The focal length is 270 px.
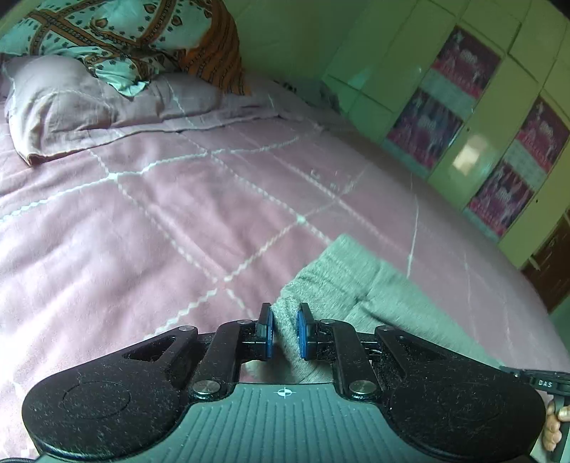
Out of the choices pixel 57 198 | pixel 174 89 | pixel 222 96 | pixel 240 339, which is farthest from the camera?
pixel 222 96

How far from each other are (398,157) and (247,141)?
1662 mm

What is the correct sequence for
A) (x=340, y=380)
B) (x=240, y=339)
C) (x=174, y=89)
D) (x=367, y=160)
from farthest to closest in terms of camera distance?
(x=367, y=160), (x=174, y=89), (x=240, y=339), (x=340, y=380)

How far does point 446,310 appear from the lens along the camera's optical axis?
0.991ft

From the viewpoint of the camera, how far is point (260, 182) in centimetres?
31.0

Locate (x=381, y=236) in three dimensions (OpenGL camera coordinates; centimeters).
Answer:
(13.8, 1.0, -36.1)

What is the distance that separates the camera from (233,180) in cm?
28.3

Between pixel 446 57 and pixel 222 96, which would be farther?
pixel 446 57

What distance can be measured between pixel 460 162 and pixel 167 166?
1.939 m

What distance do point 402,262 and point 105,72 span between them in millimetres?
504

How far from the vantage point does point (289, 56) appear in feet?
3.742

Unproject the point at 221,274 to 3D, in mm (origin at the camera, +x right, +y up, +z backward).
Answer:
(-41, -20, -175)

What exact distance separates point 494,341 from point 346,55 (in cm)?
202.9

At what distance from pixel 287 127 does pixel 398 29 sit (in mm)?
1724

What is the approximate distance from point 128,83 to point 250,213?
0.942ft

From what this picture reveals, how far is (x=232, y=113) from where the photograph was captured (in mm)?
470

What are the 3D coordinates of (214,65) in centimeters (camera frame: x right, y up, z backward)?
(-13.9, 36.4, -44.8)

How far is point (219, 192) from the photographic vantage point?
0.251m

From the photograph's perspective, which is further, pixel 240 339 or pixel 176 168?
pixel 176 168

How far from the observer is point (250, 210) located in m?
0.252

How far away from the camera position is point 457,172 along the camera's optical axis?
156.1cm

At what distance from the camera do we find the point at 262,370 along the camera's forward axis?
12.4 cm

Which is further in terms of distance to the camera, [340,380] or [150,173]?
[150,173]
